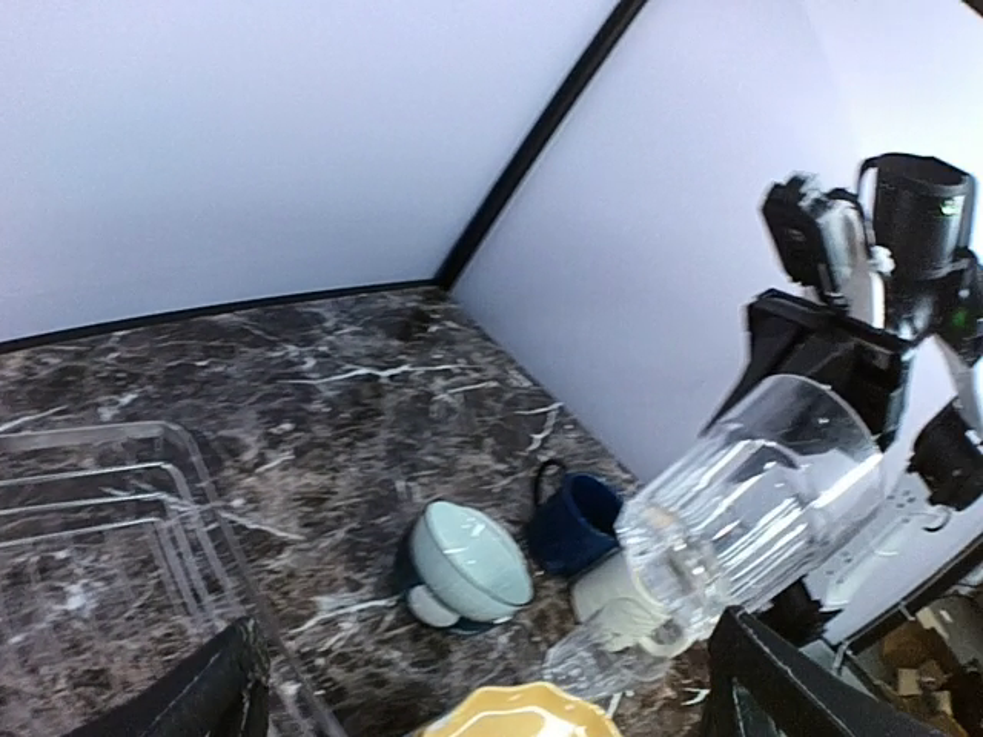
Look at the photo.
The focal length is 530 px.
If a vertical line through the gripper splits the frame and I delete the piece holding the dark navy mug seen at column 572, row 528, is it the left or right piece that gets deleted? Right
Would the dark navy mug survive a crop that discards everything to the left of the gripper? Yes
